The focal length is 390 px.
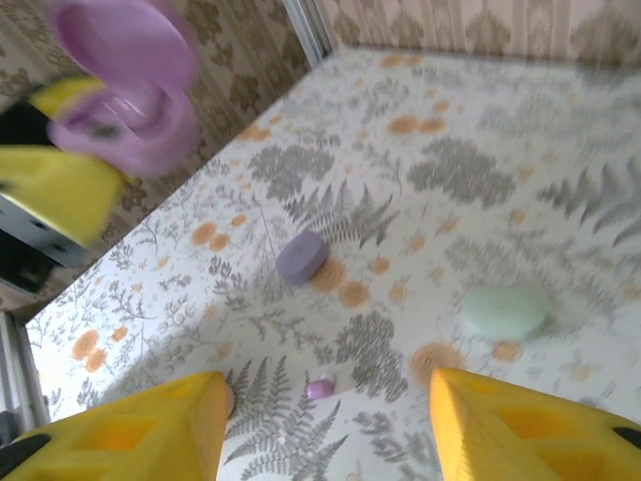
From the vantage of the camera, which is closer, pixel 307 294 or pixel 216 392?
pixel 216 392

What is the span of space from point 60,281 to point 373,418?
59.6 centimetres

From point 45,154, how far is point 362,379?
271mm

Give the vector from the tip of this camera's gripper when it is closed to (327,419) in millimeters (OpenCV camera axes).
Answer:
(2, 111, 226)

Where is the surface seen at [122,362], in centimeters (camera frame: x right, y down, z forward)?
(-23.2, 14.1, 44.7)

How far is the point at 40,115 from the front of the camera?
187 mm

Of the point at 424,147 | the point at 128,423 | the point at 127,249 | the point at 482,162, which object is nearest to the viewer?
the point at 128,423

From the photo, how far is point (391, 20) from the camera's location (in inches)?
24.91

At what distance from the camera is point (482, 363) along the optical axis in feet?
0.984

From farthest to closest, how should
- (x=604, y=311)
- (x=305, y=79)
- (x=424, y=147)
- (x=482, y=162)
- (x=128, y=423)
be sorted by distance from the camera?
1. (x=305, y=79)
2. (x=424, y=147)
3. (x=482, y=162)
4. (x=604, y=311)
5. (x=128, y=423)

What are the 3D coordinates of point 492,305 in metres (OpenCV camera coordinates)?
(0.129, 0.050, 0.297)

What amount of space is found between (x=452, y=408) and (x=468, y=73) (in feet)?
1.816

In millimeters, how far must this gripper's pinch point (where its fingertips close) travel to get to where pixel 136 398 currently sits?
42

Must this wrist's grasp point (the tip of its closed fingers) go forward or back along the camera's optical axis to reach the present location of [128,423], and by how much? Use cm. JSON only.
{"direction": "back", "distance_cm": 2.2}

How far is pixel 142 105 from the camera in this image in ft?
0.489

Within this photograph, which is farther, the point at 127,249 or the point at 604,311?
the point at 127,249

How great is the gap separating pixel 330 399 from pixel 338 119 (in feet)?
1.338

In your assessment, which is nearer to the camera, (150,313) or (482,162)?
(482,162)

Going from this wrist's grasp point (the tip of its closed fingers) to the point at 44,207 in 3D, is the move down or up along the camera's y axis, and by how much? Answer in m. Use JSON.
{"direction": "up", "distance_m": 0.048}

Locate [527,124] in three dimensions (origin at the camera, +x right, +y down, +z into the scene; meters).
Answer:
(0.228, -0.129, 0.433)

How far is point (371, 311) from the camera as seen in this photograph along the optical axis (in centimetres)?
36.5

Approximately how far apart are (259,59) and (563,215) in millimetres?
604

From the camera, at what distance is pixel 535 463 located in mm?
55

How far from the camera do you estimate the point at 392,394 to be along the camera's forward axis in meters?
0.311

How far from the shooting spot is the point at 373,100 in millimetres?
582

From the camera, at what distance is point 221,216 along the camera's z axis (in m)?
0.546

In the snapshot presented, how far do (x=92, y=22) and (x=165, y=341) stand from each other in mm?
365
